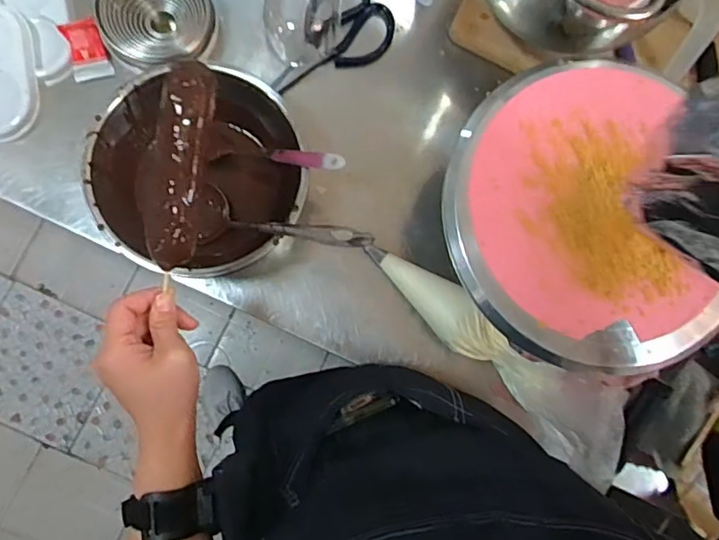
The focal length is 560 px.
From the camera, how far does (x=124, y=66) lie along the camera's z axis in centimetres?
62.5

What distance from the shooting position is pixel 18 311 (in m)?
1.305

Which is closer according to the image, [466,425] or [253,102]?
[466,425]

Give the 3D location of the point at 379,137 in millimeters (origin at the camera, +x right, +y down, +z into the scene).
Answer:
(26, -168, 714)

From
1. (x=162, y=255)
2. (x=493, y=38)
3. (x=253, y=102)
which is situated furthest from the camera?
(x=493, y=38)

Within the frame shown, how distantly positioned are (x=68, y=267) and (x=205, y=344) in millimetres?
363

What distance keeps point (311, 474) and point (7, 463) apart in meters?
1.110

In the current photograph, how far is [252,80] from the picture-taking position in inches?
21.71

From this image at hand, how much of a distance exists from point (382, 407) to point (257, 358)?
2.913 feet

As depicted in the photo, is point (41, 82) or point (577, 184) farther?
point (41, 82)

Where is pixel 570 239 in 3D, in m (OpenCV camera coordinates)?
(0.188, -0.027, 0.502)

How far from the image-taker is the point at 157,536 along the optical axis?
1.329ft

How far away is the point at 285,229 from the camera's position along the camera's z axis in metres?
0.528

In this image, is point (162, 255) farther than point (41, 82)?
No

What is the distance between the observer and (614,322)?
0.501 m

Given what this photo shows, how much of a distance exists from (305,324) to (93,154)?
0.873 feet

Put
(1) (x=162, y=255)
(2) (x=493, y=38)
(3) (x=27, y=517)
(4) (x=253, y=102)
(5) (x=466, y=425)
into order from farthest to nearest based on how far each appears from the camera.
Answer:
(3) (x=27, y=517) > (2) (x=493, y=38) > (4) (x=253, y=102) > (5) (x=466, y=425) > (1) (x=162, y=255)

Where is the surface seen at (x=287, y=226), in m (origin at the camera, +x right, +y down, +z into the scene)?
(-0.068, -0.041, 0.529)

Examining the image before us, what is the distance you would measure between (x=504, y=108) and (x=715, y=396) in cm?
37.9

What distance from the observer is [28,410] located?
1.279 metres

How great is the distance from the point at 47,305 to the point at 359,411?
110.3 cm

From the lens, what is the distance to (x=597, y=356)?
0.504 m

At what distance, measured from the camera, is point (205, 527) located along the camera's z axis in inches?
16.64
